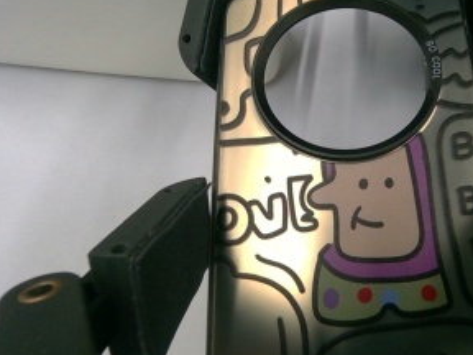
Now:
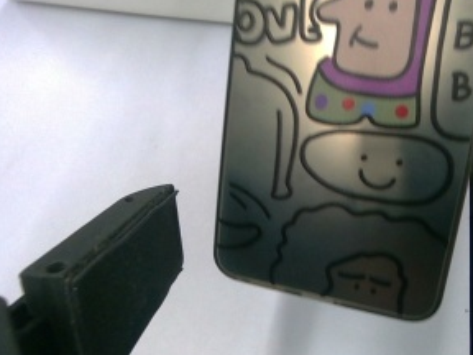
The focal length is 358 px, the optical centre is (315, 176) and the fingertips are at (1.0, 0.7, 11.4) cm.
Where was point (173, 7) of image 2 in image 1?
[130, 67]
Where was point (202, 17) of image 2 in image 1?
[161, 76]
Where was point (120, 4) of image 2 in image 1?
[74, 63]
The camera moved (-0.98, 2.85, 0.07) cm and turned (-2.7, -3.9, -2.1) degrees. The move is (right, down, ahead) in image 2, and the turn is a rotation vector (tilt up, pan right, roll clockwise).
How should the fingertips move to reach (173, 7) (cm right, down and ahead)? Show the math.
Same point in image 1: (130, 67)
Lens distortion: small
With the camera's turn undone = (130, 67) rotated by (2.7, 3.9, 2.1) degrees = (162, 46)
Parallax in y = 46 - 7 = 39 px
Pixels from centre = 46 - 176 = -130 px
Depth = (focal length · move down - pixels from centre · move ahead) / parallax = (358 · 2.85 - (-130) · 0.07) / 39 = (1020.3 - (-9.1)) / 39 = 1029.4 / 39 = 26.4 cm
Right of the camera ≈ -10.6 cm
Down from the camera ≈ -12.6 cm
Offset = (right, down, depth) - fingertips = (-10.6, -12.6, 26.4) - (1.0, 0.7, 11.4) = (-11.6, -13.3, 15.0) cm
Would closing now pinch that exact spot? no
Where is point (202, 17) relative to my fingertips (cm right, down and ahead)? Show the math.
Same point in image 1: (161, 76)
Lens distortion: small
With the camera's turn undone = (161, 76) rotated by (2.7, 3.9, 2.1) degrees = (191, 55)
Parallax in y = 55 - 17 = 38 px
Pixels from centre = 55 - 176 = -121 px
Depth = (focal length · move down - pixels from centre · move ahead) / parallax = (358 · 2.85 - (-121) · 0.07) / 38 = (1020.3 - (-8.47)) / 38 = 1028.77 / 38 = 27.1 cm
Right of the camera = (x - centre x) · depth / focal length = (202 - 315) · 27.1 / 358 = -8.6 cm
Down from the camera = (y - centre y) · depth / focal length = (17 - 176) · 27.1 / 358 = -12.0 cm
Offset = (right, down, depth) - fingertips = (-8.6, -12.0, 27.1) - (1.0, 0.7, 11.4) = (-9.6, -12.7, 15.7) cm
Would closing now pinch that exact spot? no
